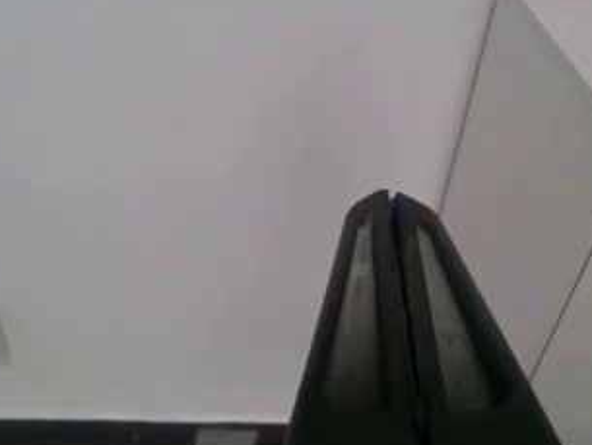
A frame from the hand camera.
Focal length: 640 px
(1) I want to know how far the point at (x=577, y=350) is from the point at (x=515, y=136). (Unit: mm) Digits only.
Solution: 195
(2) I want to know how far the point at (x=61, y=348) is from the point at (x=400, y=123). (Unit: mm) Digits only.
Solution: 589
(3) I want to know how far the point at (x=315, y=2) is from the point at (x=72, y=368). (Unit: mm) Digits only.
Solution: 649
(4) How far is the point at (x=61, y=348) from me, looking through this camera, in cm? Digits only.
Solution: 93
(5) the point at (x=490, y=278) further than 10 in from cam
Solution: yes
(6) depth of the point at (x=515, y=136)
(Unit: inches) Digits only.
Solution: 22
